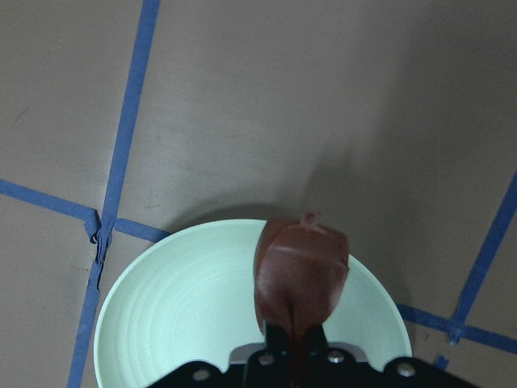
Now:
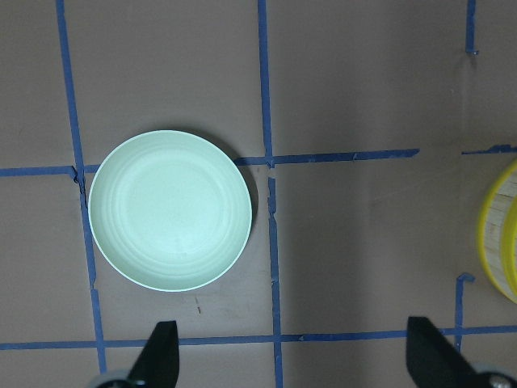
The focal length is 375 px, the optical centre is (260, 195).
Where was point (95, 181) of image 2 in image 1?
[130, 270]
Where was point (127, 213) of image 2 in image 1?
[165, 327]
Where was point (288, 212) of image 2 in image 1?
out of view
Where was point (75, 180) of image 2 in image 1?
[93, 238]
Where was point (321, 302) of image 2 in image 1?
out of view
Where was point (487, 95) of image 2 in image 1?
out of view
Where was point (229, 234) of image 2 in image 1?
out of view
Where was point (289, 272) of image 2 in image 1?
out of view
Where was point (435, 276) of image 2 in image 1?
out of view
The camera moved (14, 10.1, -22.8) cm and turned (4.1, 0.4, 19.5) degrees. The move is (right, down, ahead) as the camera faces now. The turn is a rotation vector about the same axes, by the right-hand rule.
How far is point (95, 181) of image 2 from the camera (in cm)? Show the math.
Match in image 1: (130, 270)
Lens distortion: small
Without the rotation = (130, 270) rotated by (-4.1, -0.4, -19.5) degrees = (162, 339)
Disparity in y = 339 - 181 = 158 px
Pixels from centre = 339 - 195 = 144 px
Depth = (focal length · move down - pixels from centre · move ahead) / disparity = (375 · 10.1 - 144 · (-22.8)) / 158 = (3787.5 - (-3283.2)) / 158 = 7070.7 / 158 = 44.8 cm
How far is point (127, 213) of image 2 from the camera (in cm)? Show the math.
Match in image 1: (165, 327)
Lens distortion: small
Without the rotation = (165, 327) rotated by (-4.1, -0.4, -19.5) degrees = (215, 383)
Disparity in y = 383 - 213 = 170 px
Pixels from centre = 383 - 195 = 188 px
Depth = (focal length · move down - pixels from centre · move ahead) / disparity = (375 · 10.1 - 188 · (-22.8)) / 170 = (3787.5 - (-4286.4)) / 170 = 8073.9 / 170 = 47.5 cm
